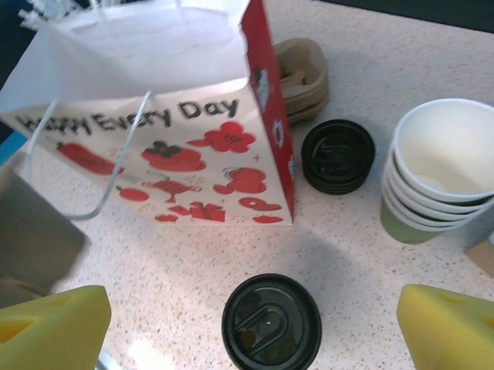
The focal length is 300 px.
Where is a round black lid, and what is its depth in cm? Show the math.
Position in the image: (272, 329)
Edges: (222, 321), (320, 321)
Span in the image = 320 - 222 = 98 px
Actual span ~ 8.5 cm
Distance = focal length * actual span / span in the image = 300 * 8.5 / 98 = 26.0 cm
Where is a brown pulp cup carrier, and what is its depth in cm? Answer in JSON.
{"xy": [302, 63], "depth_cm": 44.0}
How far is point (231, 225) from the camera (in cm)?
43.1
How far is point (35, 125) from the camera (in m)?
0.244
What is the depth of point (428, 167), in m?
0.285
